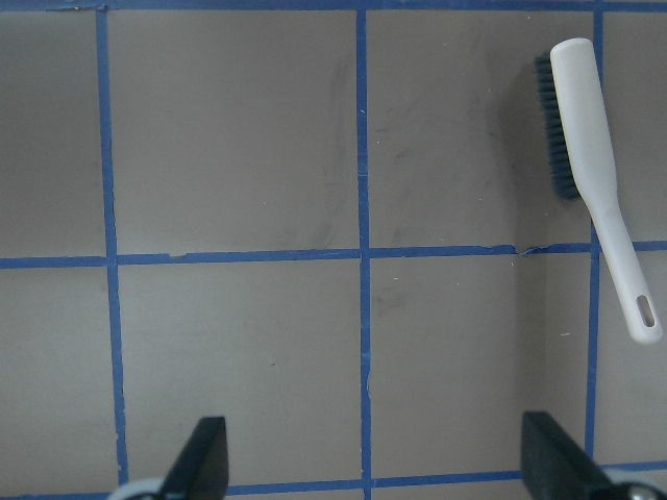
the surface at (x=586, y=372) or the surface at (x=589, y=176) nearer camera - The surface at (x=589, y=176)
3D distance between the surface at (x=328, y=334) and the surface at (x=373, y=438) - 11.8 cm
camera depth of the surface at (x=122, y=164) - 45.9 cm
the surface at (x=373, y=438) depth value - 49.6 cm
